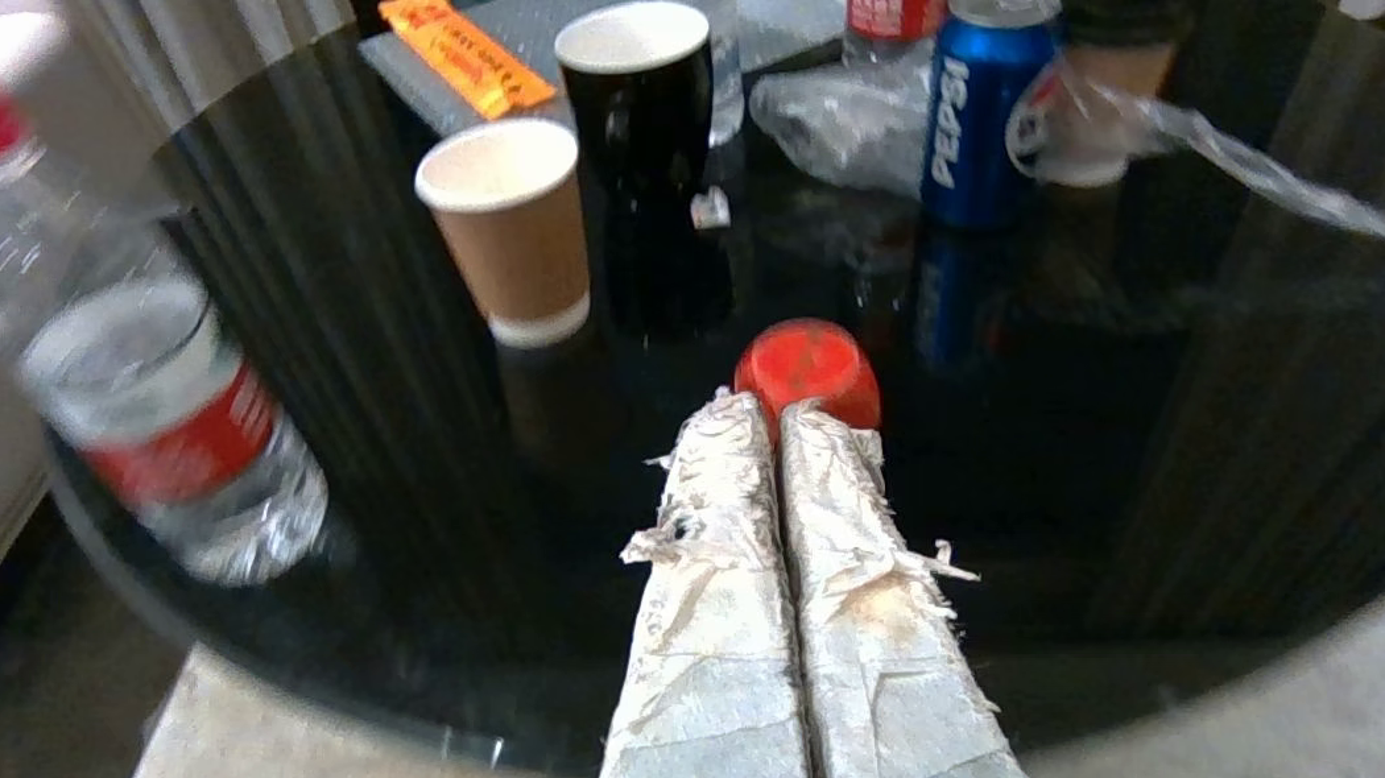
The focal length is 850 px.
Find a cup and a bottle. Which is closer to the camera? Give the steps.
Cup: pixel (497, 176), depth ≈ 42.1 cm
Bottle: pixel (75, 292), depth ≈ 28.0 cm
Depths: 28.0 < 42.1
Answer: bottle
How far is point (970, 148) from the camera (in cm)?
46.7
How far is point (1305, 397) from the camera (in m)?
0.397
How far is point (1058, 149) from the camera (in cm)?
49.8
